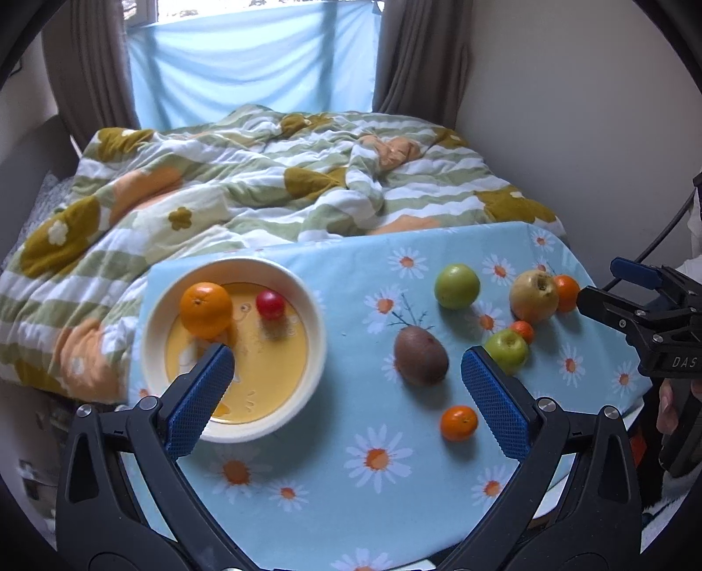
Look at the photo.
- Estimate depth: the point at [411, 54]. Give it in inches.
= 38.9
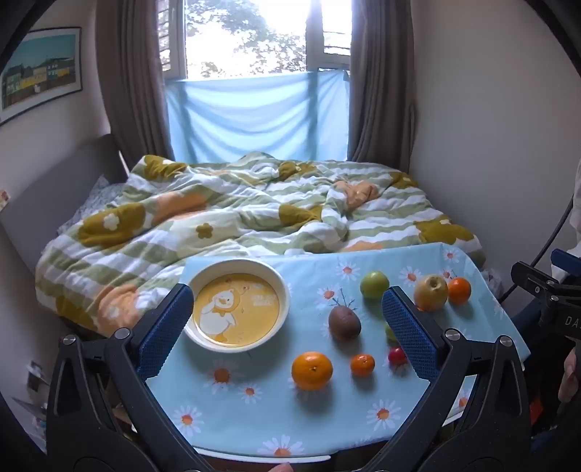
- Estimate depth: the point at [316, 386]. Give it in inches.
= 9.6
